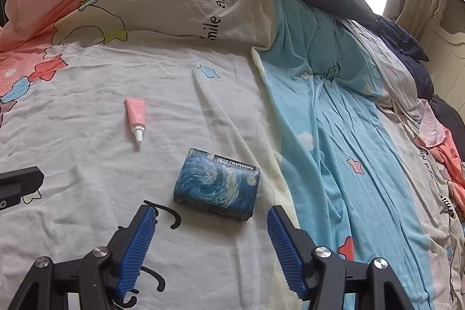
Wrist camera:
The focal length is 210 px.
**Question:** If this photo were printed mirror-reversed across a two-page spread, which page would the pink tube be on, left or right?
[A] right
[B] left
**Answer:** [A] right

**Question:** Would the pink tube have to move rightward in the picture to reach its centre?
[A] no
[B] yes
**Answer:** [B] yes

